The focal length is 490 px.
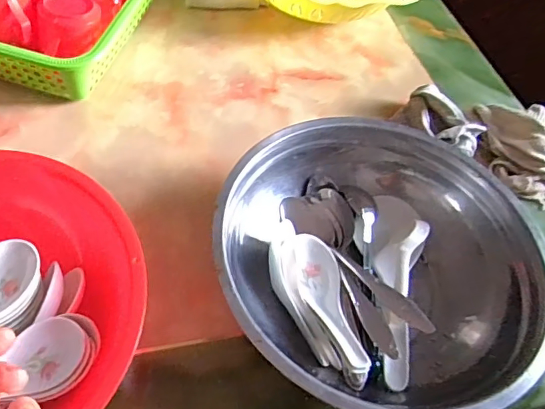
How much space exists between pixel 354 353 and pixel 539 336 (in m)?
0.131

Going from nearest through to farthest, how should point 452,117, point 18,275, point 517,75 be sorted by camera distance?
point 18,275 < point 452,117 < point 517,75

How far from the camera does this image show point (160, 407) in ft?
1.203

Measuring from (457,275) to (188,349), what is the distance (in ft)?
0.778

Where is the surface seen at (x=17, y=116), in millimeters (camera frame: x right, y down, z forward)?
(-275, -95, 496)

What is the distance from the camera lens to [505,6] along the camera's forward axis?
3.994 ft

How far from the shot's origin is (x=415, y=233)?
0.448 metres

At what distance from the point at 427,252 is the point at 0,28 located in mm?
475

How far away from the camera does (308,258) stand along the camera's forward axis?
44.6 cm

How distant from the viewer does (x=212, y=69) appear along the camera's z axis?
58.2 cm

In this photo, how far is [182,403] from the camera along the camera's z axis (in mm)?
373

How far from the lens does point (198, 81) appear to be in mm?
569

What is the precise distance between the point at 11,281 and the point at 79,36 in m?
0.264

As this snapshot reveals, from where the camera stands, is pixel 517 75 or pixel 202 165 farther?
pixel 517 75

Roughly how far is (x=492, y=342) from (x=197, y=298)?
0.230 metres

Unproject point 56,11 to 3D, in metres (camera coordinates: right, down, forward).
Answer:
(-0.219, -0.196, 0.471)

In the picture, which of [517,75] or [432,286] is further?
[517,75]

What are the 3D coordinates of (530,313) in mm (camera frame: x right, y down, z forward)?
(191, 82, 403)

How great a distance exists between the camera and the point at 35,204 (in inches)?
14.01

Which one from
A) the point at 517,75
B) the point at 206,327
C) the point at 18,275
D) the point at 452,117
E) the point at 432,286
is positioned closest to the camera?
the point at 18,275

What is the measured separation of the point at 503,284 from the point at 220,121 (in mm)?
305

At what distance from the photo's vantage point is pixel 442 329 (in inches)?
17.17

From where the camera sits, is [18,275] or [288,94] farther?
[288,94]
